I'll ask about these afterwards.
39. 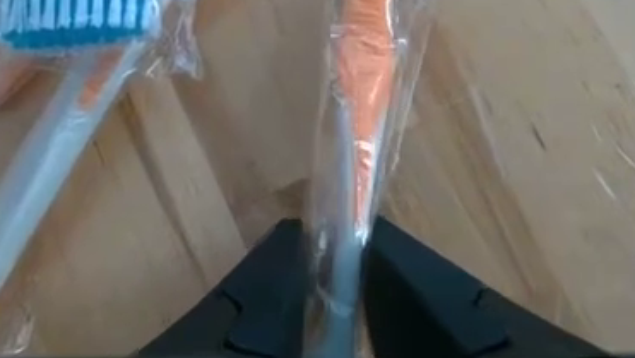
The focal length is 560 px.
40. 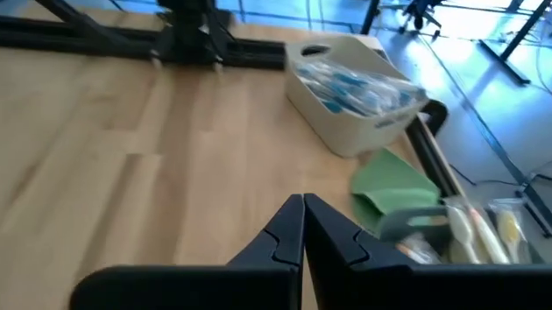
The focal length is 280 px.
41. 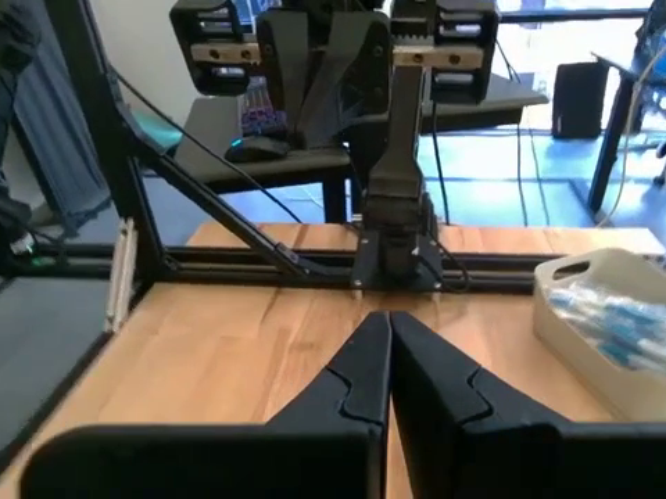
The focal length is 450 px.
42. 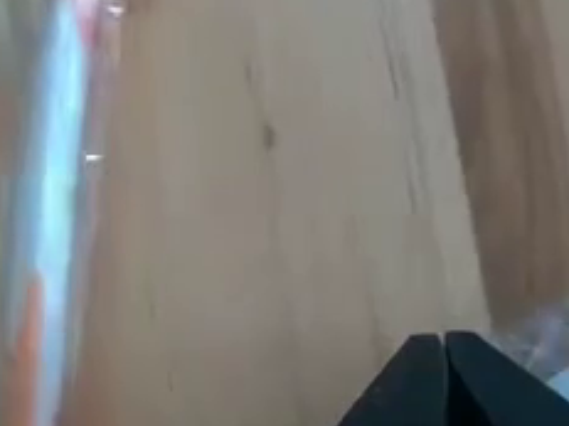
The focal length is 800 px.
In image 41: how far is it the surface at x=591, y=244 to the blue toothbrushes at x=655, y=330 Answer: Best guess: 28.1 centimeters.
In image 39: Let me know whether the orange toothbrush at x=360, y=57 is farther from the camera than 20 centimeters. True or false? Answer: false
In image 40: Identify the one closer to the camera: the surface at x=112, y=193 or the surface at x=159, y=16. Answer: Going with the surface at x=112, y=193.
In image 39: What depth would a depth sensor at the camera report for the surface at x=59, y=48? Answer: Maybe 8.9 centimeters.
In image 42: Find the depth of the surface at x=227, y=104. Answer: It's about 13.5 centimeters away.
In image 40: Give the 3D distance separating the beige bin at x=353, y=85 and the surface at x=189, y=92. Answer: About 25.6 centimeters, straight-line.
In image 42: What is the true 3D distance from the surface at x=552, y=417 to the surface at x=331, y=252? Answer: It comes to 5.5 centimeters.
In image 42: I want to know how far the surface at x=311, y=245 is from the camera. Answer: Estimated at 12.6 centimeters.
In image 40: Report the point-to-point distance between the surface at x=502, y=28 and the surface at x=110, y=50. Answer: That's roughly 401.4 centimeters.
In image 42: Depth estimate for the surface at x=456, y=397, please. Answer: Its depth is about 8.4 centimeters.
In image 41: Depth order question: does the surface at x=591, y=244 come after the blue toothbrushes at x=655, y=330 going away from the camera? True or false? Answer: true
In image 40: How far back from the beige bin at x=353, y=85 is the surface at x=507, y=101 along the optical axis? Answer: It's 178.2 centimeters deeper.
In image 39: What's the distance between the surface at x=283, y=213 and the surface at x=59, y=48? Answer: ~5.0 centimeters
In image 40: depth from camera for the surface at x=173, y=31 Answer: 48.7 centimeters.
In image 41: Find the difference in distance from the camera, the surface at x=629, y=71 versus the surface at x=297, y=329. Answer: About 150.2 centimeters further away.
